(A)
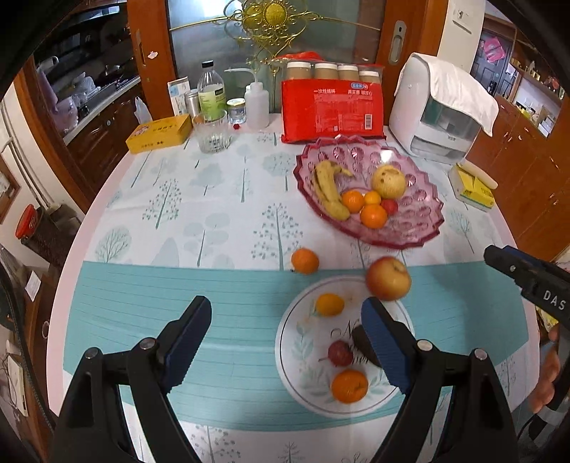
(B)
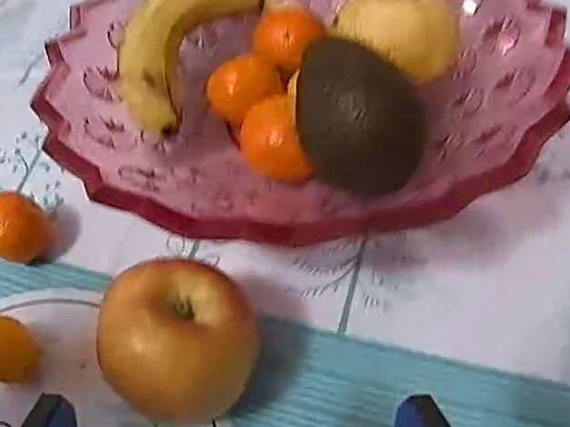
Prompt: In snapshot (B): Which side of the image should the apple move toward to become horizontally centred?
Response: right

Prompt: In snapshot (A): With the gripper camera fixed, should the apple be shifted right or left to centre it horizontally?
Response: left

